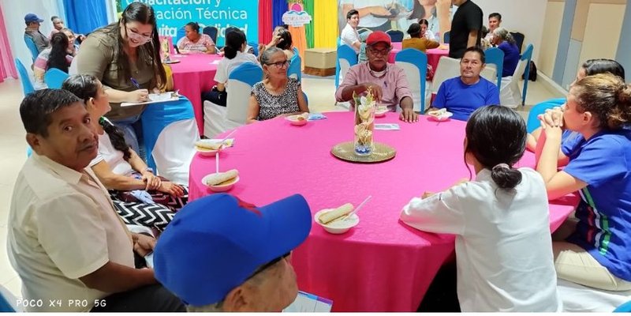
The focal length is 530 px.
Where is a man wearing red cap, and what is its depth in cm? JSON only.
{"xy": [379, 79], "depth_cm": 366.6}
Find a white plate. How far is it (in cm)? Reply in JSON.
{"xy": [337, 223], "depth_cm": 173.9}
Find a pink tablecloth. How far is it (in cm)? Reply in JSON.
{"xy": [334, 182], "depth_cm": 209.8}
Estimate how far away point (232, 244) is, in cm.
115.8
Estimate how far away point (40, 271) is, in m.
1.60
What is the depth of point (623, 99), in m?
1.94
